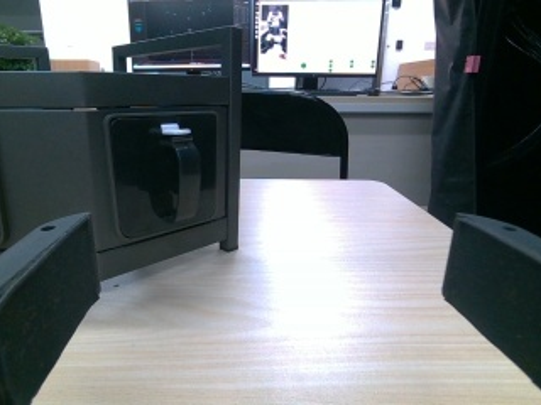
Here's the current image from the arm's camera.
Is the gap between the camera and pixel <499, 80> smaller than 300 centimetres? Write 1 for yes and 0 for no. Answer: 1
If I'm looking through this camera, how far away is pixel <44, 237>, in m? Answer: 0.076 metres
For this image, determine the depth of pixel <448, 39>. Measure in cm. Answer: 131.2 centimetres
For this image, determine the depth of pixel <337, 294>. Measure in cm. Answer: 20.6 centimetres
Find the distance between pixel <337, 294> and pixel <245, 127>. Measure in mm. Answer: 928 millimetres
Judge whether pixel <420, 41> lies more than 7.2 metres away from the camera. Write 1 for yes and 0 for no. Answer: 0
